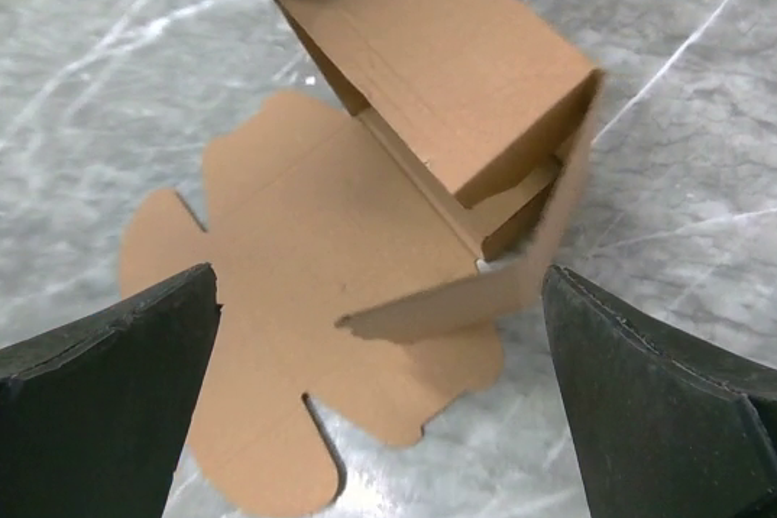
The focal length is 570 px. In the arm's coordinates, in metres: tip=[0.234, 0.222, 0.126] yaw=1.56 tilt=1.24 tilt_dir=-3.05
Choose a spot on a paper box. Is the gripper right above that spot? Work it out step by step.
Paper box: pixel (353, 219)
Going straight down, the gripper lands at: (420, 310)
Error right in the picture ≈ -0.050 m
Error up in the picture ≈ 0.058 m
Picture right, in the arm's axes = (cos(yaw), sin(yaw)) = (cos(1.56), sin(1.56)) = (0.011, 1.000)
Picture up, in the arm's axes = (-sin(yaw), cos(yaw)) = (-1.000, 0.011)
Move = error right · picture right + error up · picture up = -0.050 · (0.011, 1.000) + 0.058 · (-1.000, 0.011) = (-0.059, -0.049) m
New position = tip + move = (0.234, 0.222) + (-0.059, -0.049) = (0.175, 0.173) m
Distance to move = √((-0.059)² + (-0.049)²) = 0.077 m
Lined up (within 0.02 m)? 0.077 ≥ 0.02, so no
